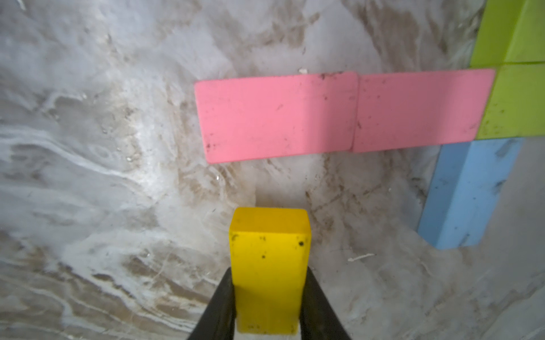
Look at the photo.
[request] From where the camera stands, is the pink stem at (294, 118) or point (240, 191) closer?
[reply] pink stem at (294, 118)
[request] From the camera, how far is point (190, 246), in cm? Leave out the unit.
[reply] 10.3
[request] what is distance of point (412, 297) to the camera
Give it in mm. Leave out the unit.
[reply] 145
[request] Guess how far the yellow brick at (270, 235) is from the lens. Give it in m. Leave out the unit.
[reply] 0.071
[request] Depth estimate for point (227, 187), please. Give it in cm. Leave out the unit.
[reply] 9.5
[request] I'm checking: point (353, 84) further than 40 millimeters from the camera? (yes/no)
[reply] Yes.
